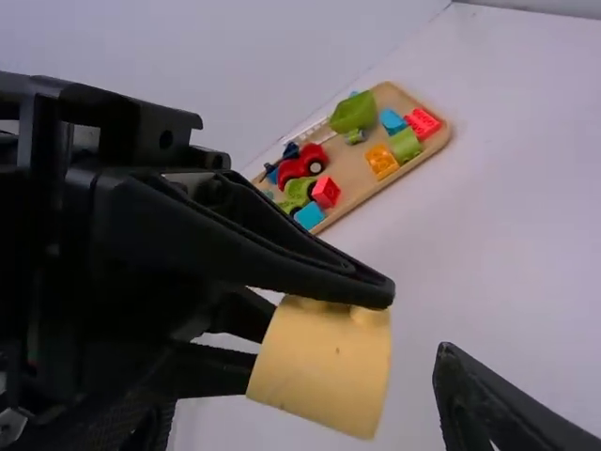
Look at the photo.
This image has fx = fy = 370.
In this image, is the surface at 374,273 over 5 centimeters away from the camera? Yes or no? yes
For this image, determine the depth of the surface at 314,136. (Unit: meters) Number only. 0.678
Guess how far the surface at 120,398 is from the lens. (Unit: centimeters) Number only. 6.7
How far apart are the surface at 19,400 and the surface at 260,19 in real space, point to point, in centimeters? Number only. 72.6
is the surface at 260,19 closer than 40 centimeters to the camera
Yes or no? no
